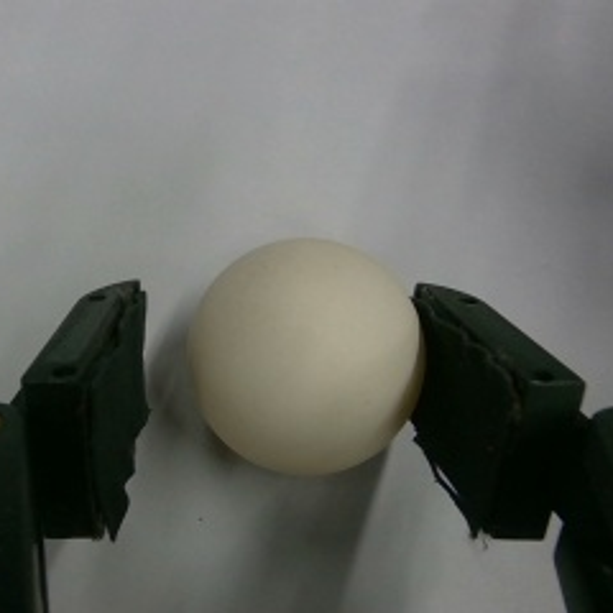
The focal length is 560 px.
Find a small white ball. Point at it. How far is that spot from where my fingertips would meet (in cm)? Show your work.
Where the fingertips would meet: at (272, 344), depth ≈ 11.4 cm
Small white ball: at (305, 348), depth ≈ 8.2 cm
Ahead = object depth − fingertip depth = 8.2 − 11.4 = -3.2 cm
Right of the fingertips ≈ 0.2 cm
Down from the fingertips ≈ -0.1 cm
Straight-line distance = √(ahead² + right² + down²) = √((-3.2)² + 0.2² + (-0.1)²) = 3.2 cm
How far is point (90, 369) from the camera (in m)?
0.072
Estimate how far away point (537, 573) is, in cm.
10.5
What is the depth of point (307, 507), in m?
0.107
